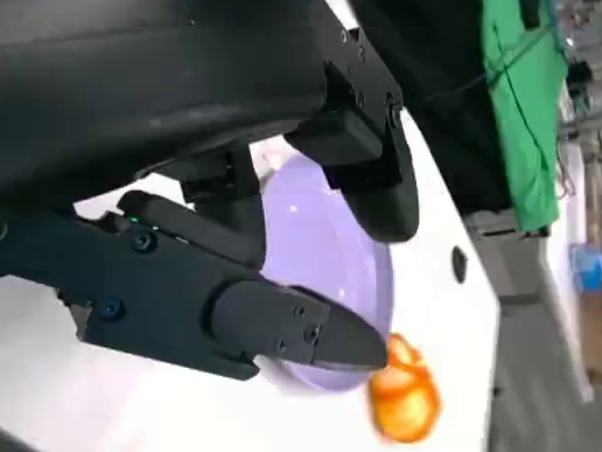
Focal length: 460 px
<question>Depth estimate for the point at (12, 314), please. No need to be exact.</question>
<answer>22 centimeters</answer>
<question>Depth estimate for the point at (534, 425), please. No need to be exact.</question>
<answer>263 centimeters</answer>
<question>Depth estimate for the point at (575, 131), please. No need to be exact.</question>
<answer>132 centimeters</answer>
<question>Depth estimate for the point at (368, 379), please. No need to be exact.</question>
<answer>39 centimeters</answer>
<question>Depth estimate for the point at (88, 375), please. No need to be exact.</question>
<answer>24 centimeters</answer>
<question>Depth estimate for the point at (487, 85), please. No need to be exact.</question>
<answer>74 centimeters</answer>
